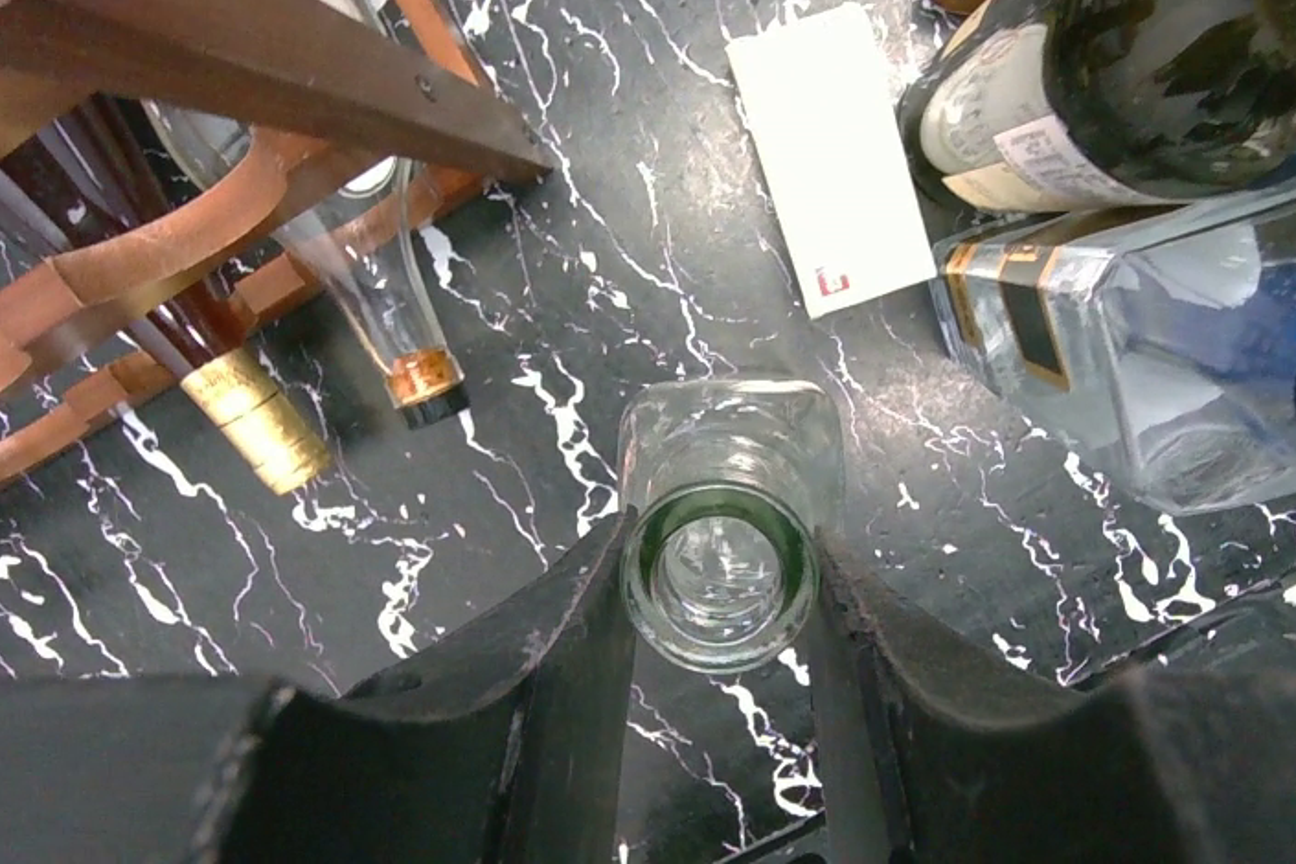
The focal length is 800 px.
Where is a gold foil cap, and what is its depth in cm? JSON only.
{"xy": [228, 386], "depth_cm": 33.0}
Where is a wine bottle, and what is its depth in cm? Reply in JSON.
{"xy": [72, 192], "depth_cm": 30.1}
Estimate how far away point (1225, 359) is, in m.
0.164
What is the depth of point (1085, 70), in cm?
16.4
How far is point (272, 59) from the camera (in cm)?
14.5
